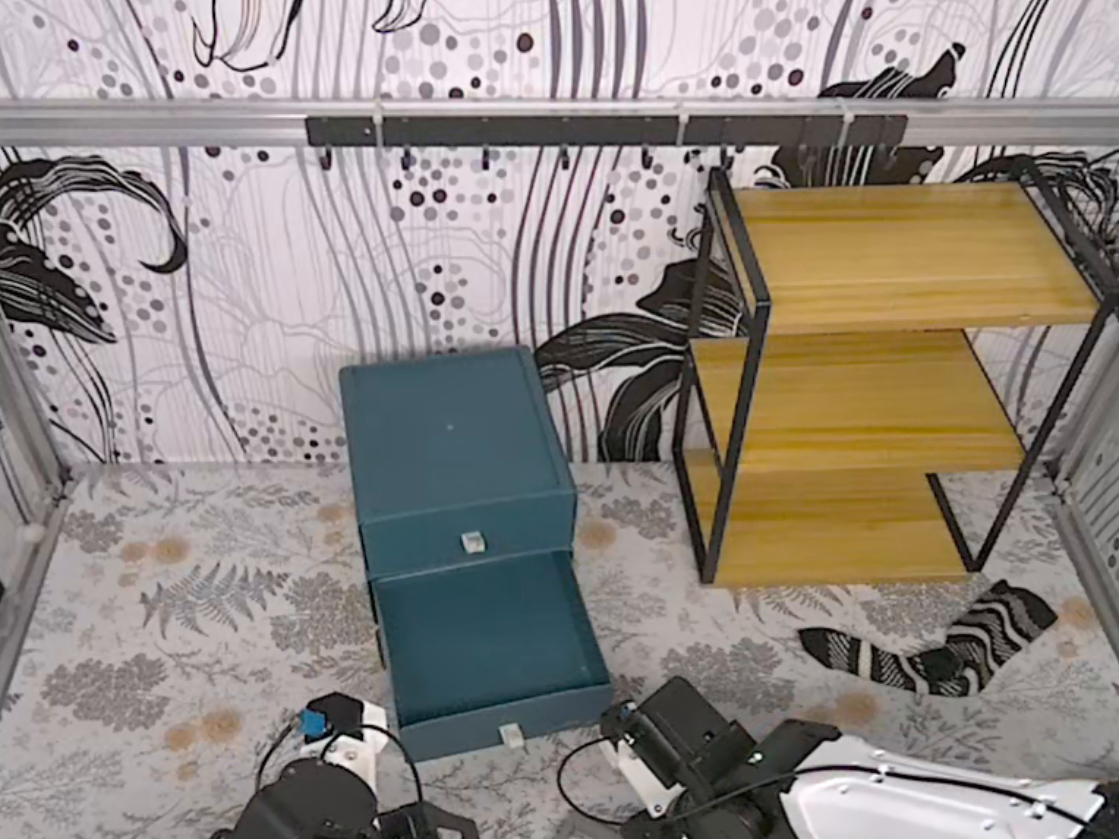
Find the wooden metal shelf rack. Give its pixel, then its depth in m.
(875, 378), 1.084 m
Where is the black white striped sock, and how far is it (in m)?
(1001, 615), 1.073 m
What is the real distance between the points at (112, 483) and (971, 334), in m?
0.96
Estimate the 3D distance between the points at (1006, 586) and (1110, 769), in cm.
21.7
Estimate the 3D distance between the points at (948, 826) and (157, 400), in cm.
95.6
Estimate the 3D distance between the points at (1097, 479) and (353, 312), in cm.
86.6
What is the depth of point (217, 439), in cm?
124.7
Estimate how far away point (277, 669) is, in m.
1.06
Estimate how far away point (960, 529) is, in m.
1.17
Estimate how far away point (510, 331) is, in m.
1.15
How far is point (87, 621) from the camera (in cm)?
110.5
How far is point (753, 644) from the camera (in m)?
1.08
